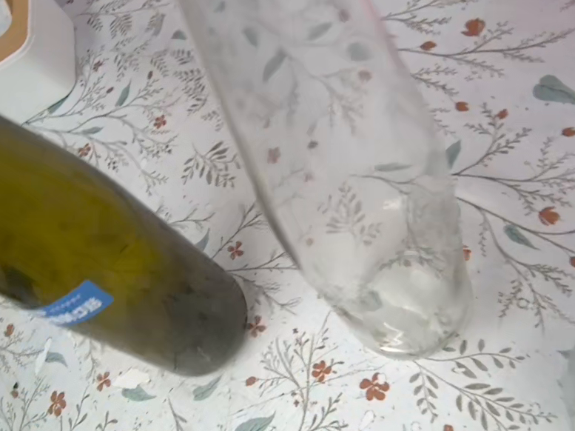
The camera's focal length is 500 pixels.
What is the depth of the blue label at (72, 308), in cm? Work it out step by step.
True span ≈ 2.7 cm
Edges: (51, 322), (101, 290)
Apparent span = sqrt((101 - 51)^2 + (322 - 290)^2) = 59 px
Distance = focal length * true span / apparent span = 500 * 2.7 / 59 = 22.9 cm
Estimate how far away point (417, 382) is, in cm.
29.5
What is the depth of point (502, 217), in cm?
30.9
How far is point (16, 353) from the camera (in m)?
0.441
